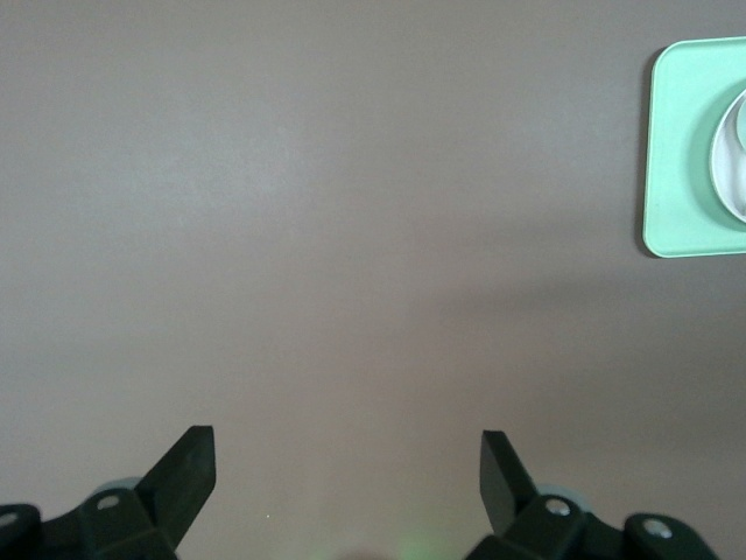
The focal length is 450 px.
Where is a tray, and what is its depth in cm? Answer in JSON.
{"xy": [697, 75], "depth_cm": 55.8}
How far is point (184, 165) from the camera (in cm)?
58.5
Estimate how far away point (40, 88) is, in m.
0.567
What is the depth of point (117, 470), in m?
0.669
